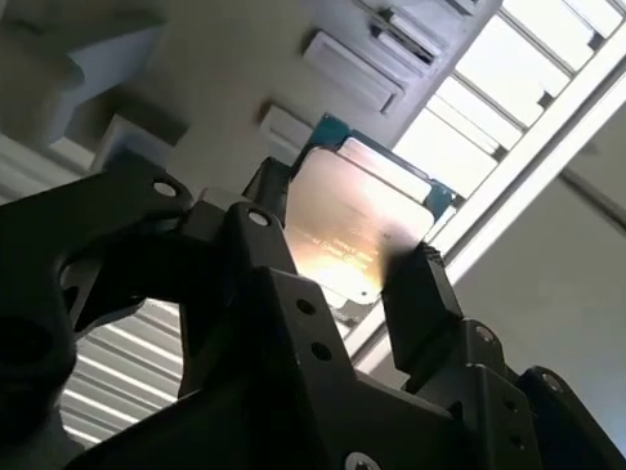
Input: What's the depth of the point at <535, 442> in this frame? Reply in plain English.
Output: Roughly 83 millimetres from the viewpoint.
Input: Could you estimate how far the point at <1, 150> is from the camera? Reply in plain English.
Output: About 316 millimetres.
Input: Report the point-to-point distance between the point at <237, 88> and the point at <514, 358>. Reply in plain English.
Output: approx 1415 millimetres
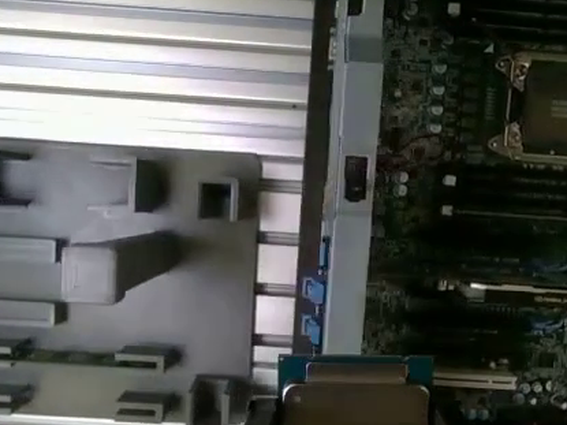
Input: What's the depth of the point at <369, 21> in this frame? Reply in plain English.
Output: Roughly 249 millimetres from the viewpoint.
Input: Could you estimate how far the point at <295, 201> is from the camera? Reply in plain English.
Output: About 409 millimetres.
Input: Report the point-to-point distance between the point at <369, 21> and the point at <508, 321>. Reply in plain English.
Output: approx 247 millimetres
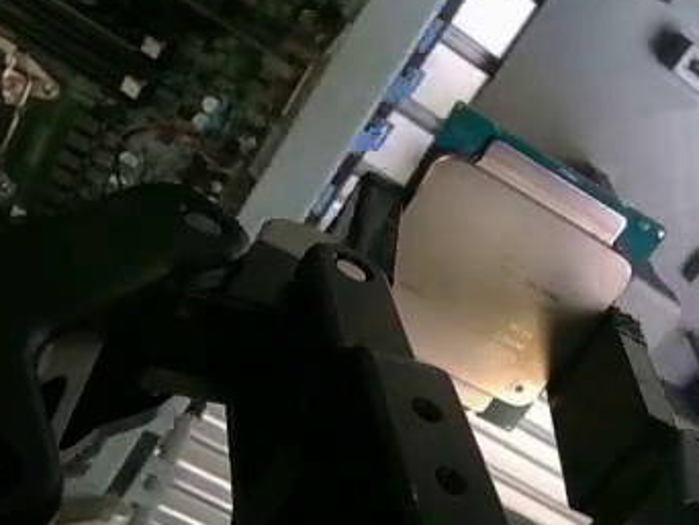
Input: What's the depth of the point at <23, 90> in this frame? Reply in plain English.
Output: Roughly 393 millimetres from the viewpoint.
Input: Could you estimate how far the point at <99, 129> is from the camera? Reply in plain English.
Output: About 394 millimetres.
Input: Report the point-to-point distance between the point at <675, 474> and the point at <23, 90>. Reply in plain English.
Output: approx 361 millimetres
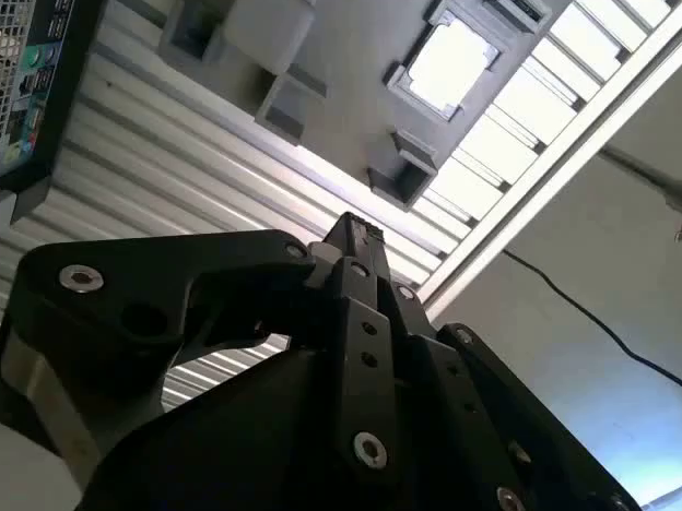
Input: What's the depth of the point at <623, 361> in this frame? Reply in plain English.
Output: Roughly 1653 millimetres from the viewpoint.
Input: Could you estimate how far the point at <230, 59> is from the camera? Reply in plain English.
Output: About 297 millimetres.
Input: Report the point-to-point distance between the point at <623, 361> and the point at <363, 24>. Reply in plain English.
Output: approx 1829 millimetres
